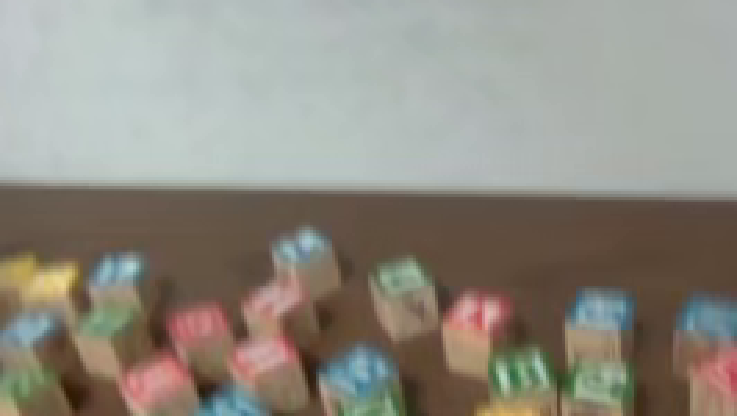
Relative to the camera, is the point at (x=610, y=386) farther off than the point at (x=308, y=145)?
Answer: no
Not the pixel distance, the real one: how far is the point at (x=120, y=70) from the point at (x=605, y=101)?
Answer: 36.3 centimeters
From where this photo was taken, how far away is the point at (x=541, y=134)?
Answer: 61.8 centimeters
Estimate how far the point at (x=336, y=48) lies from the point at (x=541, y=134) in the physical scene.
Answer: 15.4 centimeters
What's the camera depth reading for the point at (x=605, y=101)?
Answer: 59.1 centimeters
